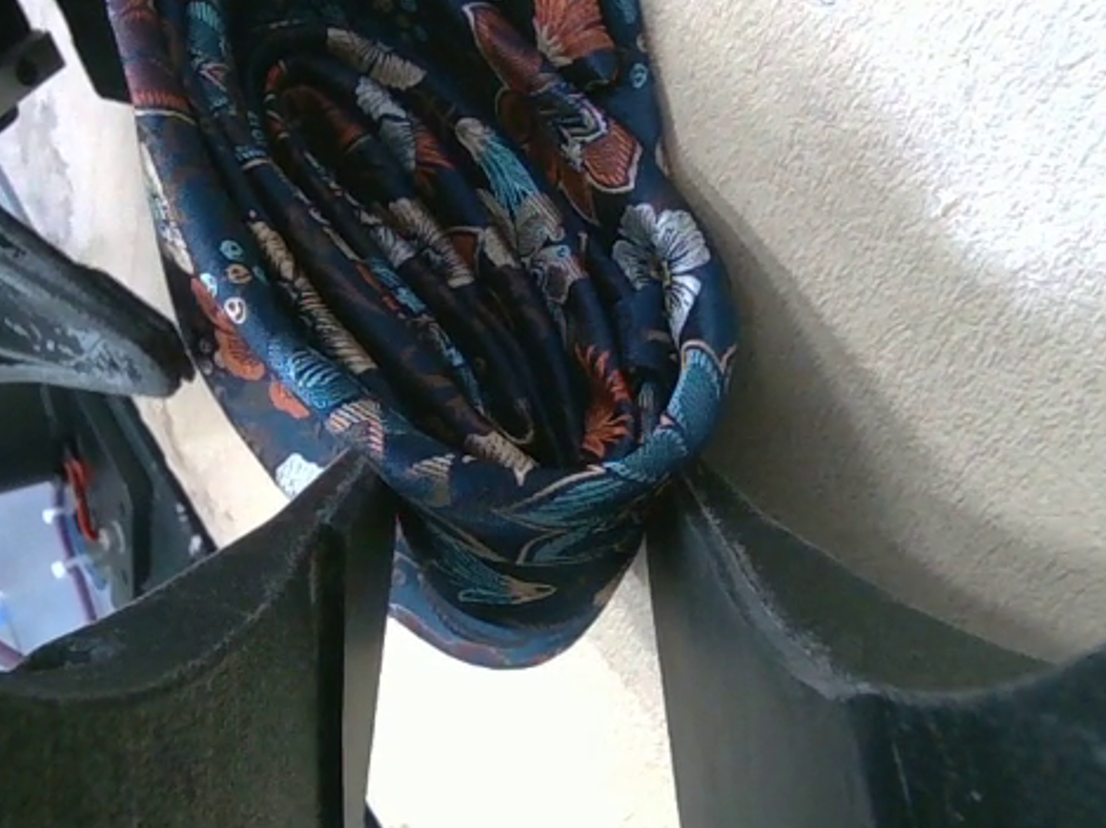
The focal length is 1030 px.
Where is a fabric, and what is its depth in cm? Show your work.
Position in the image: (432, 227)
Opposite edges: (175, 298), (659, 146)
Size in the image = √((659 - 175)² + (298 - 146)²) = 507 px
Physical size ≈ 7.0 cm
Depth = focal length · physical size / size in the image = 1030 · 7.0 / 507 = 14.2 cm
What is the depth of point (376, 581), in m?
0.121
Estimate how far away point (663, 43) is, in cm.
13.9
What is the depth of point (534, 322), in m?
0.146
